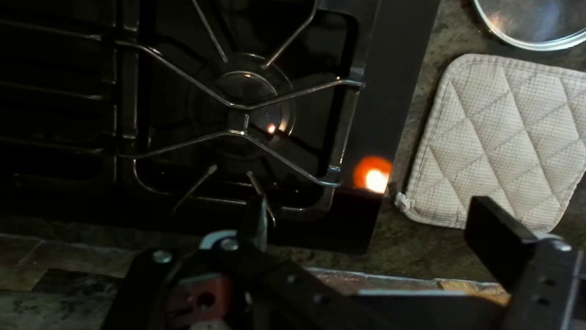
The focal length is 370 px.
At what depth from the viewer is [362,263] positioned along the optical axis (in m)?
0.48

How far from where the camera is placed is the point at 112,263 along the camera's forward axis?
1.382 ft

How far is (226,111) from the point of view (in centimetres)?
37.2

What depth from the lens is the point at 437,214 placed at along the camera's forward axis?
0.44m

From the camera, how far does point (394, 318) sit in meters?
0.09

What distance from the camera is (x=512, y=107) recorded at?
408 millimetres

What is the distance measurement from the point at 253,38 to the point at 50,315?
0.29m

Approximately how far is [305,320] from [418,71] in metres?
0.36

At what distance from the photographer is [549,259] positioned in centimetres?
10.7

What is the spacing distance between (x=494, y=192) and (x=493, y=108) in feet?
0.34

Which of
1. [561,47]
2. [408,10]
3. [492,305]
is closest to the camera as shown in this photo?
[492,305]

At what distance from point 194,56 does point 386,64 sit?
19.2 cm

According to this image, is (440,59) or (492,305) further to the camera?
(440,59)

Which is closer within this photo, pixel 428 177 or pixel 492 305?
pixel 492 305

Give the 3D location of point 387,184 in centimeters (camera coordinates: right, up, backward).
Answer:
(11.0, -2.2, -43.5)

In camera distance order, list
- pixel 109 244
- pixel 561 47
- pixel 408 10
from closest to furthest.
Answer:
pixel 408 10 < pixel 561 47 < pixel 109 244

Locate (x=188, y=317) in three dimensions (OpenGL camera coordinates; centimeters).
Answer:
(-3.1, -4.6, -11.1)

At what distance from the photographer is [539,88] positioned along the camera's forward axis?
403 millimetres

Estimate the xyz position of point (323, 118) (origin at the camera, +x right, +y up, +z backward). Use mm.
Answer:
(32, 49, -394)

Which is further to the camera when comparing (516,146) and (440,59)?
(516,146)

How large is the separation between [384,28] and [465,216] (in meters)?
0.24

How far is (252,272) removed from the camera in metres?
0.10

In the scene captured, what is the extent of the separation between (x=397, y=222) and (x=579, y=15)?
0.29 metres
